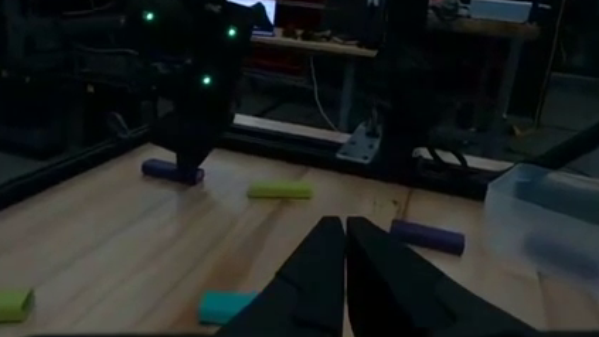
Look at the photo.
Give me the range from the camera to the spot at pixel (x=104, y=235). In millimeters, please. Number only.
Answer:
448
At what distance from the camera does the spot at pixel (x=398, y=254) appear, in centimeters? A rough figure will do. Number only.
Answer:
8
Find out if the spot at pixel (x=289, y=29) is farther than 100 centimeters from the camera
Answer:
yes
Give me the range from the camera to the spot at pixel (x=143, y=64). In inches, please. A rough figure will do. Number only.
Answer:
19
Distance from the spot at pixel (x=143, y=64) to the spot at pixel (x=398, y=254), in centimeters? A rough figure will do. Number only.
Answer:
47
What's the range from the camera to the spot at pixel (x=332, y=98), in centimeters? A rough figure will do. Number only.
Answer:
328
